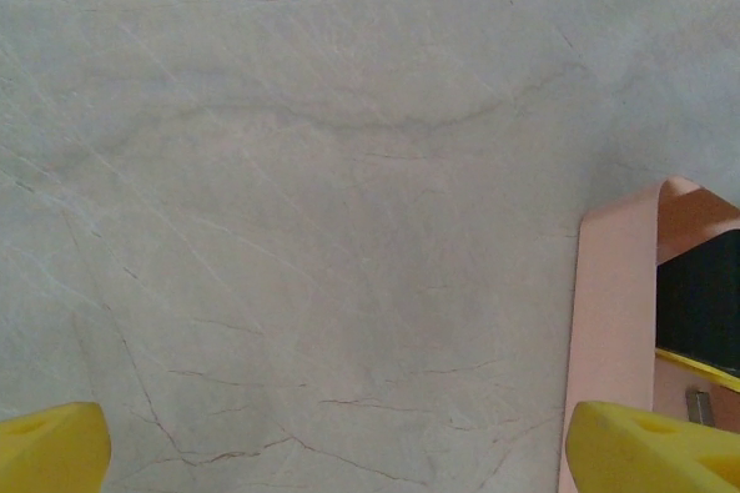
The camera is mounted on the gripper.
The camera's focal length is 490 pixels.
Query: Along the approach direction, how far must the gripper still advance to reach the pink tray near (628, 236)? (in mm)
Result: 129 millimetres.
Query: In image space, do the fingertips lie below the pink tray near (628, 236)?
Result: Yes.
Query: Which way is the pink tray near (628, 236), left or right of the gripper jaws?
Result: Right.
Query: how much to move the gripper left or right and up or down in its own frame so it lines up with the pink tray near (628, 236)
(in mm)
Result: Right: 132 millimetres, down: 20 millimetres.
